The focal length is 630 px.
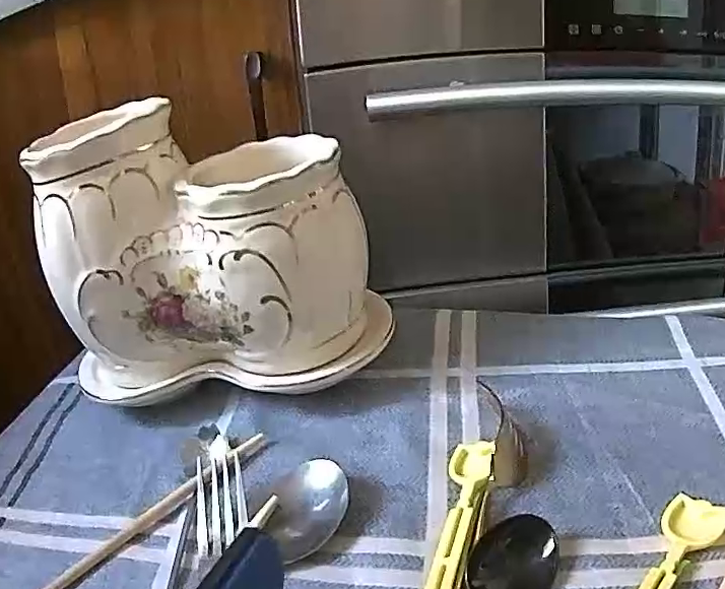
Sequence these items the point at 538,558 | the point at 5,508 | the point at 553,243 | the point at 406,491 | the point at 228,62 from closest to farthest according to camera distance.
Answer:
the point at 538,558 → the point at 406,491 → the point at 5,508 → the point at 228,62 → the point at 553,243

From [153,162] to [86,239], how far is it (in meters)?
0.047

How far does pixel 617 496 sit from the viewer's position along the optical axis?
0.222 meters

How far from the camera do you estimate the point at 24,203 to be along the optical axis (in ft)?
1.804

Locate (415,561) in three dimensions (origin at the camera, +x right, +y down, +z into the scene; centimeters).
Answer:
(1.7, 9.8, 21.6)

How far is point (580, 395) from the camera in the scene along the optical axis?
282 millimetres

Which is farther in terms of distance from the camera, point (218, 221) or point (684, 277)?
point (684, 277)

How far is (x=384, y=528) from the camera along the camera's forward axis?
0.233 metres

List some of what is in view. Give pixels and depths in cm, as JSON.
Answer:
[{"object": "steel fork", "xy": [215, 509], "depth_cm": 25.9}, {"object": "blue plaid cloth", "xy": [637, 428], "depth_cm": 25.3}, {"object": "steel oven", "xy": [596, 133], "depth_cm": 50.7}, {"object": "cream two-cup ceramic utensil holder", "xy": [200, 255], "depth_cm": 27.8}, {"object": "steel spoon", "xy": [307, 499], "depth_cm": 24.7}]

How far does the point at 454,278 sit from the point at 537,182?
0.387 ft

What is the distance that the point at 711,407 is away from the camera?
0.254 m

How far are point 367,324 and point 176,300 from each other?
0.329ft

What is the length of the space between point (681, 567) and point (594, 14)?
0.441m

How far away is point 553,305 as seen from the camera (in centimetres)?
58.3

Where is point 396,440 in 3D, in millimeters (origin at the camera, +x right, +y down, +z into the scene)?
(15, 66, 280)

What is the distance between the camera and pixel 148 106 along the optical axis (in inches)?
12.31

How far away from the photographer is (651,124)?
49.9cm

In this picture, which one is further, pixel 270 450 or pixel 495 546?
pixel 270 450
